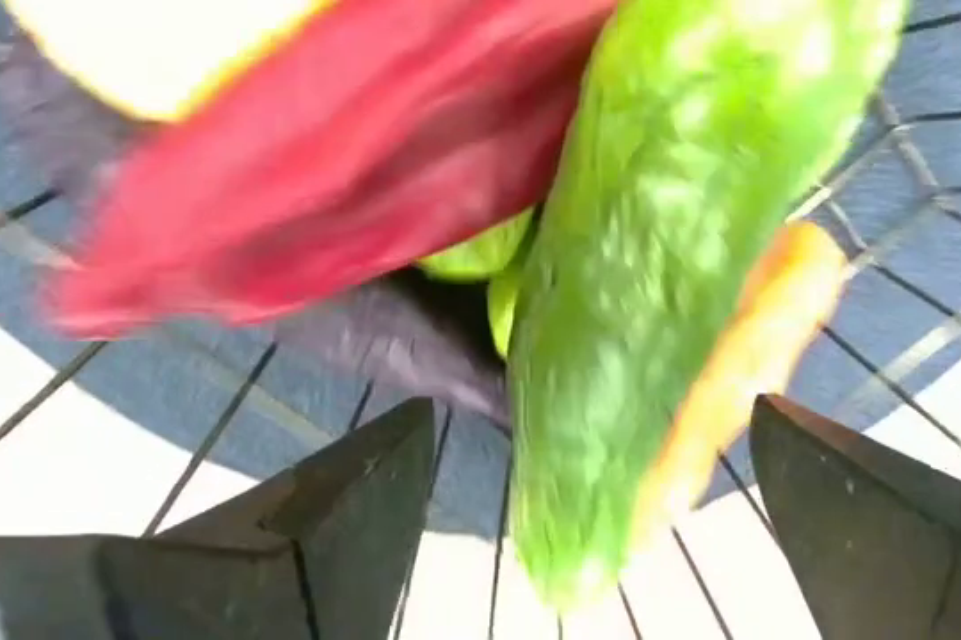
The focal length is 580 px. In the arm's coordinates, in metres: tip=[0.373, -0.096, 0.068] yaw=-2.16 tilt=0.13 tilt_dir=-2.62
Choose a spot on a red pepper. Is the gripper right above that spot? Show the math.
Red pepper: pixel (319, 178)
Going straight down, the gripper lands at: (596, 421)
Offset right in the picture ≈ -0.046 m
Offset up in the picture ≈ 0.045 m
Picture right, in the arm's axes = (cos(yaw), sin(yaw)) = (cos(-2.16), sin(-2.16)) = (-0.556, -0.831)
Picture up, in the arm's axes = (-sin(yaw), cos(yaw)) = (0.831, -0.556)
Move = offset right × picture right + offset up × picture up = -0.046 × (-0.556, -0.831) + 0.045 × (0.831, -0.556) = (0.063, 0.013) m
New position = tip + move = (0.373, -0.096) + (0.063, 0.013) = (0.436, -0.083) m
Distance to move = √(0.063² + 0.013²) = 0.064 m
Lined up (within 0.02 m)? 0.064 ≥ 0.02, so no
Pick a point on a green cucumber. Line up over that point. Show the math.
Green cucumber: pixel (693, 232)
Going straight down, the gripper lands at: (596, 421)
Offset right in the picture ≈ 0.013 m
Offset up in the picture ≈ 0.038 m
Picture right, in the arm's axes = (cos(yaw), sin(yaw)) = (cos(-2.16), sin(-2.16)) = (-0.556, -0.831)
Picture up, in the arm's axes = (-sin(yaw), cos(yaw)) = (0.831, -0.556)
Move = offset right × picture right + offset up × picture up = 0.013 × (-0.556, -0.831) + 0.038 × (0.831, -0.556) = (0.024, -0.032) m
New position = tip + move = (0.373, -0.096) + (0.024, -0.032) = (0.397, -0.128) m
Distance to move = √(0.024² + (-0.032)²) = 0.040 m
Lined up to begin with (within 0.02 m)? 0.040 ≥ 0.02, so no
